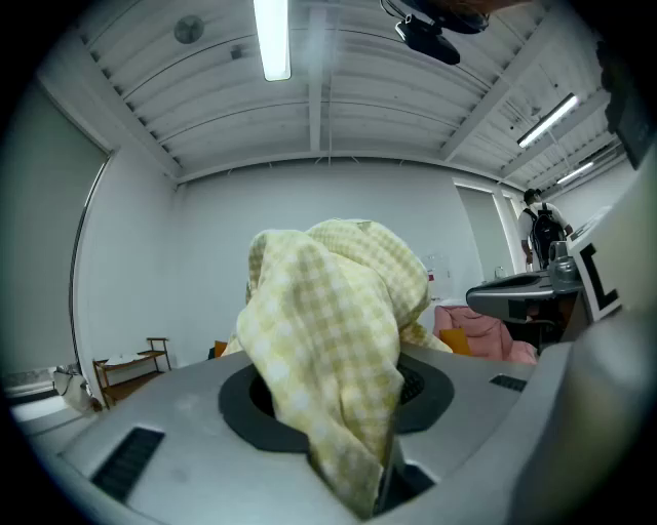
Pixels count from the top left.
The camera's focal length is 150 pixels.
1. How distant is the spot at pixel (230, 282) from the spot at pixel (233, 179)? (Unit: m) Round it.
Approx. 1.24 m.
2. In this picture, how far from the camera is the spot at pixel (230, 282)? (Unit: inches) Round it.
Approx. 53 in.
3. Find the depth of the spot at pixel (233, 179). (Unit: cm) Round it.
Approx. 158 cm.
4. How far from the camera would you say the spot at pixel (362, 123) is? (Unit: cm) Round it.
Approx. 135 cm.
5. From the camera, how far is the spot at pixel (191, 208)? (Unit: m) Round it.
Approx. 1.46 m.
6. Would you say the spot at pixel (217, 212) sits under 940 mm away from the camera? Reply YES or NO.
NO.
